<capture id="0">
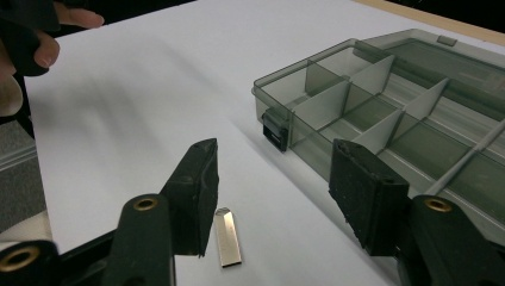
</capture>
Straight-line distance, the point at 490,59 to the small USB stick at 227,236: 345 mm.
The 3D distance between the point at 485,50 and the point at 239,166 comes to 314 mm.
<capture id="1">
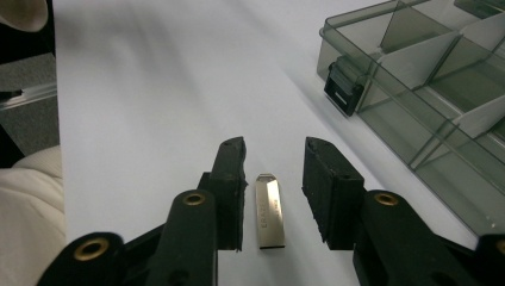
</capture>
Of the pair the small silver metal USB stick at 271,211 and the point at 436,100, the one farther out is the point at 436,100.
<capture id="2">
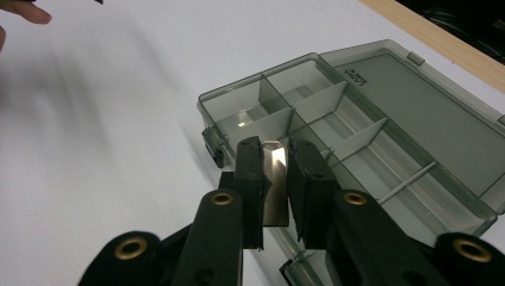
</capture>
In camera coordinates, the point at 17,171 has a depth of 217 mm.
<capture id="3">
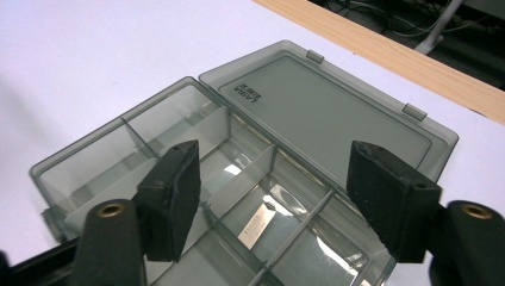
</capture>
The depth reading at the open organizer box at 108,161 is 205 mm.
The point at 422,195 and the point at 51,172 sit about 205 mm from each other.
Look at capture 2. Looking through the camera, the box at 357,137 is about 208 mm away.
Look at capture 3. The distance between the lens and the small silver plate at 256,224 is 188 mm.
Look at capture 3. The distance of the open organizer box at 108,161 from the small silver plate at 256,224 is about 127 mm.
